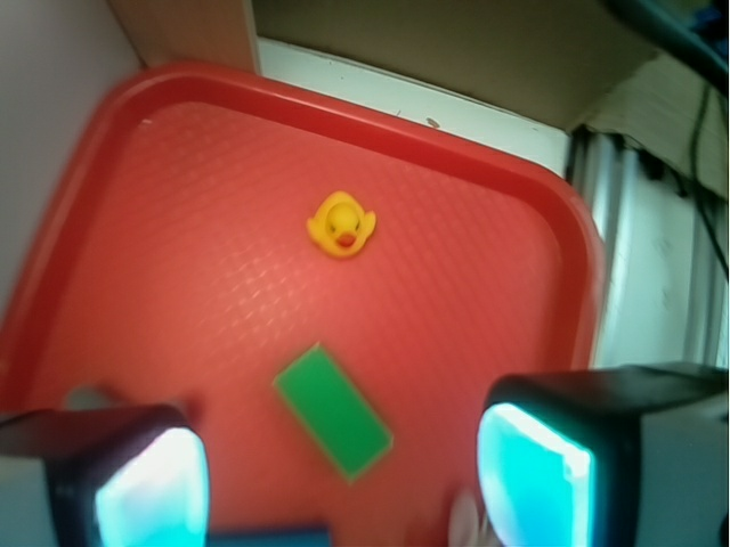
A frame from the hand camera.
<question>Can you tell whether the green block is broader than 70 millimetres? Reply YES or NO.</question>
<answer>NO.</answer>
<question>From this vantage point, how far off is the green block?</question>
<answer>Approx. 191 millimetres.</answer>
<question>What's the end-to-end length of the green block?</question>
<answer>Approx. 66 millimetres.</answer>
